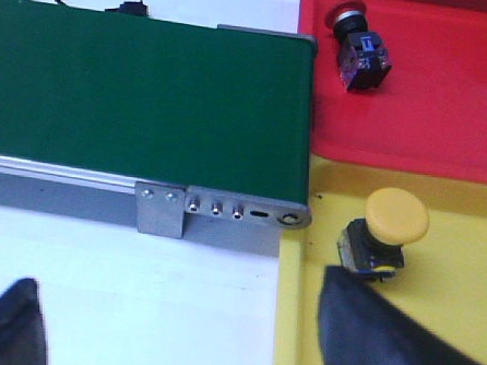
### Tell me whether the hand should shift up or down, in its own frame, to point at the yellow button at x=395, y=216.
The gripper should go down.

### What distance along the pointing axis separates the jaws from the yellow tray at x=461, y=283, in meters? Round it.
Around 0.23 m to go.

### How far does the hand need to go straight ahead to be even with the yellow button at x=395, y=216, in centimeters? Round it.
It's 20 cm.

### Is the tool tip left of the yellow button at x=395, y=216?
Yes.

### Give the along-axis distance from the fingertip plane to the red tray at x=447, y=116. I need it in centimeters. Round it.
Looks like 35 cm.

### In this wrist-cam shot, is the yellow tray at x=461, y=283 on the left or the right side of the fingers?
Right, as far as I can tell.

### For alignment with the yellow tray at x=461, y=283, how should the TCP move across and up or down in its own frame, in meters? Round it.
Go 0.20 m right and 0.14 m down.

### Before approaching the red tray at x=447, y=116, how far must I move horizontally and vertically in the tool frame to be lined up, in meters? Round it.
The gripper should go 0.23 m right and 0.05 m down.

